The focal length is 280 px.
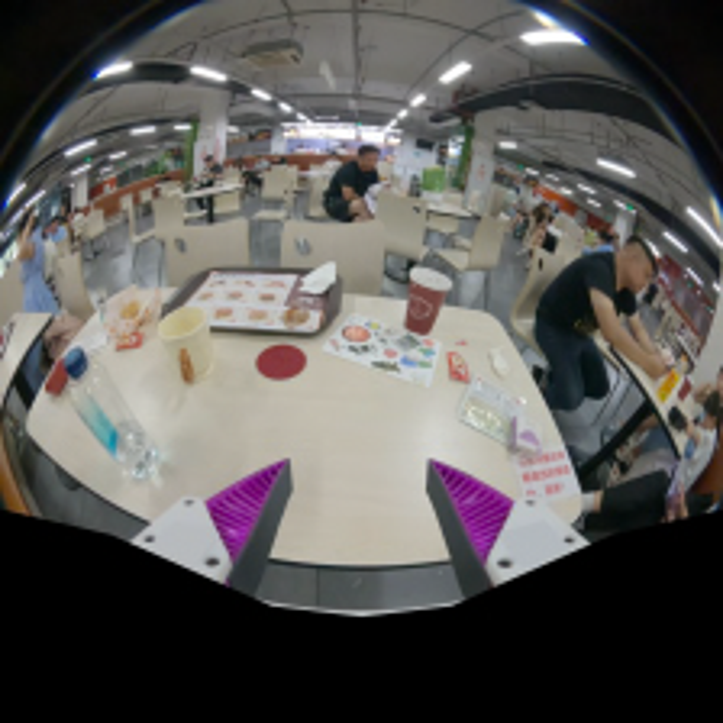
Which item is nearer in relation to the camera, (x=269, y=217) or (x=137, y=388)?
(x=137, y=388)

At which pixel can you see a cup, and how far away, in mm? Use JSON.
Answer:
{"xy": [424, 301], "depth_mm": 546}

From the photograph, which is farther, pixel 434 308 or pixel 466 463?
pixel 434 308

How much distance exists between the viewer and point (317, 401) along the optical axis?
17.02 inches

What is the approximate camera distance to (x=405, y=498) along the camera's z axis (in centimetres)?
32.8

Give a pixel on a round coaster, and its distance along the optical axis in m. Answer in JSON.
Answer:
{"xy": [282, 363], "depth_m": 0.486}

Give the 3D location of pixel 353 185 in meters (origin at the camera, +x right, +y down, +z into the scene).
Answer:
(-0.084, -1.484, 2.072)

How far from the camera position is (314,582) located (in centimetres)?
77.7

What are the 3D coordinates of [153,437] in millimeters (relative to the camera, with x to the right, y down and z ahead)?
(-319, 118, 327)

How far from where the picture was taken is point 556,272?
1.191m

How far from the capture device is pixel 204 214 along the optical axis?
2724mm

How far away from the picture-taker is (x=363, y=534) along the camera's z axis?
0.287 m

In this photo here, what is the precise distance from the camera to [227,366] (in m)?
0.462

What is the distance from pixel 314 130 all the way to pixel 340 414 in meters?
8.123

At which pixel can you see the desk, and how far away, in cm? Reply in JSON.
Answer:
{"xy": [324, 437], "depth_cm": 38.6}

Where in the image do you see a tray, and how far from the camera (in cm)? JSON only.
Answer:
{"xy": [253, 301], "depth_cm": 60.9}

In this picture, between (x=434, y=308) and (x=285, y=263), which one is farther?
(x=285, y=263)

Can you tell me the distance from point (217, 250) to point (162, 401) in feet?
2.172

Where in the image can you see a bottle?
[101, 424]

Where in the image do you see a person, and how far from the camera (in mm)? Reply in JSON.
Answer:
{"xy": [592, 321], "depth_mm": 979}

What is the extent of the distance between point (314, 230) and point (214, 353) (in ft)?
1.718

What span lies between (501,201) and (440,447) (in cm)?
733.1

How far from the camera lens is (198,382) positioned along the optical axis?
0.422m
